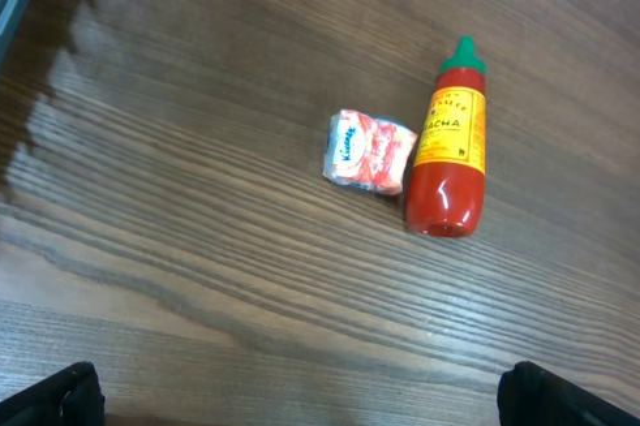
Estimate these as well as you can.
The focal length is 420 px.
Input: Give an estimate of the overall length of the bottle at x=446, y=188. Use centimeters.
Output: 17.8 cm
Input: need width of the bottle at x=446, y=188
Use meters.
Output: 0.049 m
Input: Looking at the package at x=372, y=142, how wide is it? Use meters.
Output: 0.066 m
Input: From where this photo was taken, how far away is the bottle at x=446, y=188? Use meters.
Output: 0.334 m
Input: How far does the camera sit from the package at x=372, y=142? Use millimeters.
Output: 335 mm
